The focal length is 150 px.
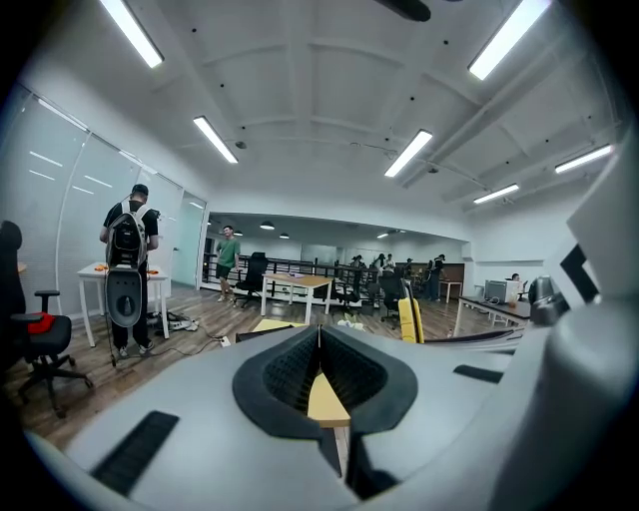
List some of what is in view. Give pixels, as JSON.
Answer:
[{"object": "backpack", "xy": [129, 264]}]

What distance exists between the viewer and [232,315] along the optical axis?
2.25 m

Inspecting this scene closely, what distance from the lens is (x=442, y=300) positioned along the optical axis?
4520 millimetres

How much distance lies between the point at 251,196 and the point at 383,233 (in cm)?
452.4

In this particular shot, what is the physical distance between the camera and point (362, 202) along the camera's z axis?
370.1 centimetres

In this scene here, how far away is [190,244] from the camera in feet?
10.55

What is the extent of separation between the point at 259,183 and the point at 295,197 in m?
1.06

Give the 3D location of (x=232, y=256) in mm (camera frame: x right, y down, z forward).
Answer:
(-1788, 71, 2891)

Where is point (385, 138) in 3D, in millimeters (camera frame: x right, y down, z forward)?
(1377, -2357, 2484)

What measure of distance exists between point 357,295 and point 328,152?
3.27 m

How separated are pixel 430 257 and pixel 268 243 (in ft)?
19.71

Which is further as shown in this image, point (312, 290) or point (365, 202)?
point (365, 202)

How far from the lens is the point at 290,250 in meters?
5.07

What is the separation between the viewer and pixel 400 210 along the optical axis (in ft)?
12.31

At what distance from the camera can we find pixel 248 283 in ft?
9.68

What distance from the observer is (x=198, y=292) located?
302.9cm

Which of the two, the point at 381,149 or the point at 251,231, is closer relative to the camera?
the point at 381,149
